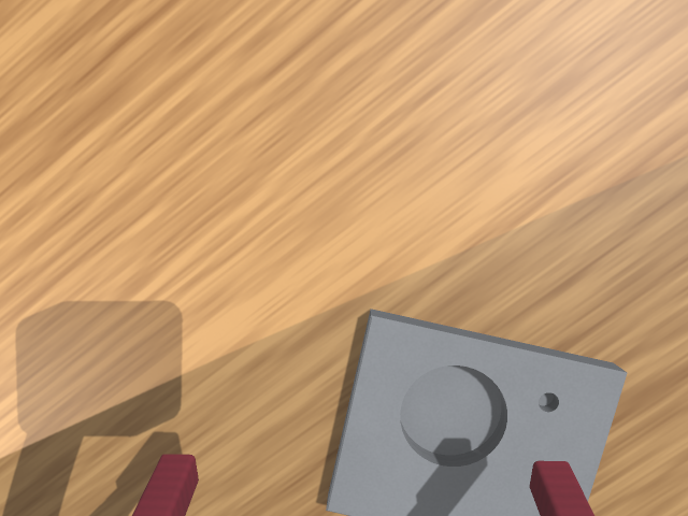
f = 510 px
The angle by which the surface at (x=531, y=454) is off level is 0°.
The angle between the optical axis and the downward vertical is 8°.
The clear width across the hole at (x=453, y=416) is 29 millimeters.
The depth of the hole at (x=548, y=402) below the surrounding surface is 4 millimeters.
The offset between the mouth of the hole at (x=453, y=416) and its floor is 6 millimeters.
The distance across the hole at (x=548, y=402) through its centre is 5 millimeters.
